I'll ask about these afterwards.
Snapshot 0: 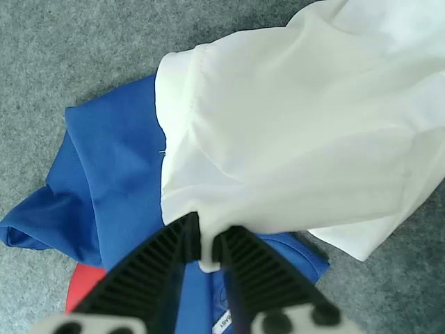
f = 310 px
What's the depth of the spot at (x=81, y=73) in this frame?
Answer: 27.8 centimeters
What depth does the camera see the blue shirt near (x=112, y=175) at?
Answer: 24.7 centimeters
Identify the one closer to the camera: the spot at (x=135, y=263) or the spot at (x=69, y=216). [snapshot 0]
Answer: The spot at (x=135, y=263)
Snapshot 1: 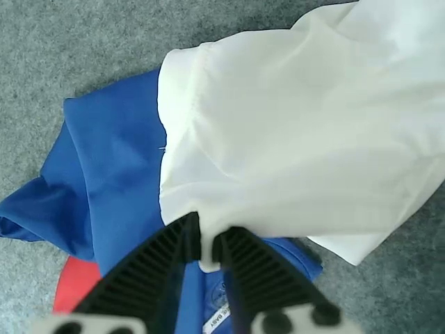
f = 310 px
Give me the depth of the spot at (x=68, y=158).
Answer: 27.1 centimeters
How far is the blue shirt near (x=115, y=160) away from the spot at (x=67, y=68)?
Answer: 10.3 centimeters
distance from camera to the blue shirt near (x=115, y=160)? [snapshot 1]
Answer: 24.6 centimeters
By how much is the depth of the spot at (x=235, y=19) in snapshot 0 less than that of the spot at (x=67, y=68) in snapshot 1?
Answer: 3.7 centimeters
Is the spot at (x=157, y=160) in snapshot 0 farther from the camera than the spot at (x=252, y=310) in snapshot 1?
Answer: Yep
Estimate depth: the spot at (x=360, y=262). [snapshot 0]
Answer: 23.8 centimeters
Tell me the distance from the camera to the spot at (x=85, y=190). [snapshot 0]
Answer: 27.0 centimeters
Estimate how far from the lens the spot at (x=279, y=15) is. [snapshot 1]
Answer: 23.5 centimeters
